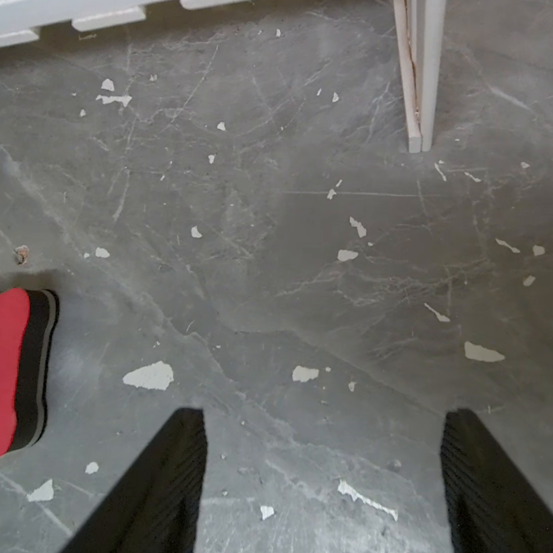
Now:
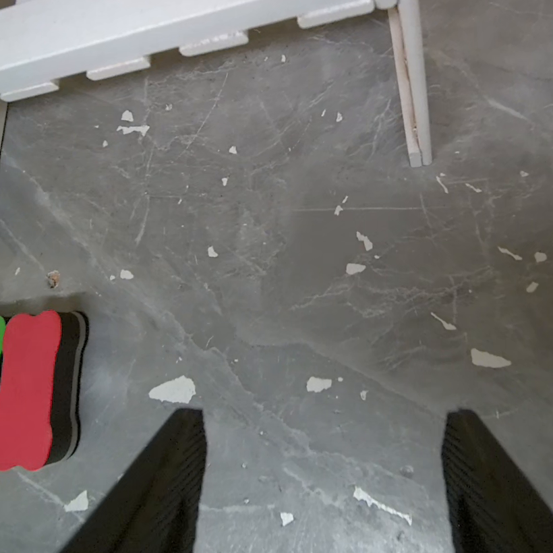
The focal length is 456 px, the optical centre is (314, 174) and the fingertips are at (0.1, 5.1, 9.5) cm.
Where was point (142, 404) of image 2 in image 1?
[115, 390]
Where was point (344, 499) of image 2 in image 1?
[328, 493]
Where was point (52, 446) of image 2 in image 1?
[16, 432]
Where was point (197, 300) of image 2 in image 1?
[178, 282]
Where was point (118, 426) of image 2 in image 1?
[88, 412]
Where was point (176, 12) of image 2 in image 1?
out of view
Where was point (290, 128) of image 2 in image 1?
[283, 106]
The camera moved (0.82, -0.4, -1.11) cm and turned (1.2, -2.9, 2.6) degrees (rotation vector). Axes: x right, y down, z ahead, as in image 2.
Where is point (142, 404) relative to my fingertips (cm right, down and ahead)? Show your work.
Same point in image 1: (115, 390)
Lens distortion: small
With the camera's turn undone = (115, 390) rotated by (-1.2, 2.9, -2.6) degrees = (150, 406)
Disparity in x = 150 - 142 = 8 px, too small to triangulate
Estimated depth ~ 23.7 cm
Right of the camera ~ -9.0 cm
Down from the camera ~ 11.2 cm
Offset = (right, down, depth) - fingertips = (-9.0, 11.2, 23.7) - (0.1, 5.1, 9.5) = (-9.1, 6.1, 14.2) cm
Between the fingers? no
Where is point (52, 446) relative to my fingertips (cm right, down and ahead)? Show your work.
Same point in image 1: (16, 432)
Lens distortion: small
With the camera's turn undone = (16, 432) rotated by (-1.2, 2.9, -2.6) degrees = (56, 449)
Disparity in x = 56 - 52 = 4 px, too small to triangulate
Estimated depth ~ 22.5 cm
Right of the camera ~ -13.0 cm
Down from the camera ~ 12.5 cm
Offset = (right, down, depth) - fingertips = (-13.0, 12.5, 22.5) - (0.1, 5.1, 9.5) = (-13.1, 7.4, 13.0) cm
Between the fingers? no
